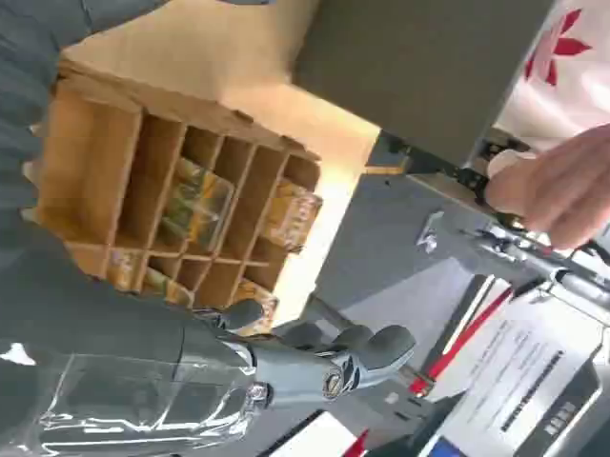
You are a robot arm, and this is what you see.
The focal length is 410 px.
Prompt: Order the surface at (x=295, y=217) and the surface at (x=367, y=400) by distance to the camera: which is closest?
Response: The surface at (x=295, y=217)

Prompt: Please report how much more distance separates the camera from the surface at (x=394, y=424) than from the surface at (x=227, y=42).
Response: 878 mm

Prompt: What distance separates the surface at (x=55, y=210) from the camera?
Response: 286 mm

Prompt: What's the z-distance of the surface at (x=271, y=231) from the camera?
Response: 338 mm

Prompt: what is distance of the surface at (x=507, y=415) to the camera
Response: 4671 mm

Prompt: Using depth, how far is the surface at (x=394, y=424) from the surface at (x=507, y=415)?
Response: 4331 mm

